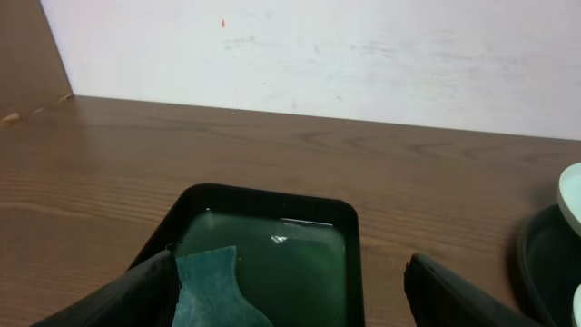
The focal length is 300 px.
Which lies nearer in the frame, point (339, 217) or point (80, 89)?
point (339, 217)

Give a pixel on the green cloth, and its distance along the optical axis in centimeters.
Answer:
(213, 291), 23.9 centimeters

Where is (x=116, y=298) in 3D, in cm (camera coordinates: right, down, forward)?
(-3.9, 3.0, 6.4)

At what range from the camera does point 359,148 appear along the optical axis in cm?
50.2

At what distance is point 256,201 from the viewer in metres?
0.33

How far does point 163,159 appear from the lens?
44.5 centimetres

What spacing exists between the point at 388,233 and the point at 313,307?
13.2 centimetres

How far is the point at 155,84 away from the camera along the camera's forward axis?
0.60 m

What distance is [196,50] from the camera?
556 mm

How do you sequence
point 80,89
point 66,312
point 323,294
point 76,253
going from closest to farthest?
point 66,312 < point 323,294 < point 76,253 < point 80,89

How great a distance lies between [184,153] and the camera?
0.46 m

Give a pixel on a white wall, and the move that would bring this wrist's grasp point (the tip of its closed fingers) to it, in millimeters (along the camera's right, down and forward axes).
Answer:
(317,45), offset (45, -245, 432)

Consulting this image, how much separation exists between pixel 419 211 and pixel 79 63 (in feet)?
2.27

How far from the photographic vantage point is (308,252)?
0.30 meters

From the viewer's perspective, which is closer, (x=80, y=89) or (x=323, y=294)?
(x=323, y=294)

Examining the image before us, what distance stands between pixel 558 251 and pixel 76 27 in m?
0.82

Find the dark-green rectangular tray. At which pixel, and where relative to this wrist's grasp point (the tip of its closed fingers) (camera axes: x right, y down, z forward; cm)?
(354, 245), offset (6.1, 4.6, 19.2)

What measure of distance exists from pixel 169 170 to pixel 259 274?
0.735 feet

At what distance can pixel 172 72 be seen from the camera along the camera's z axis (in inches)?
23.06

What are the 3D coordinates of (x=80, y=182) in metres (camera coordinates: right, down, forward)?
(-0.282, 0.024, 0.388)
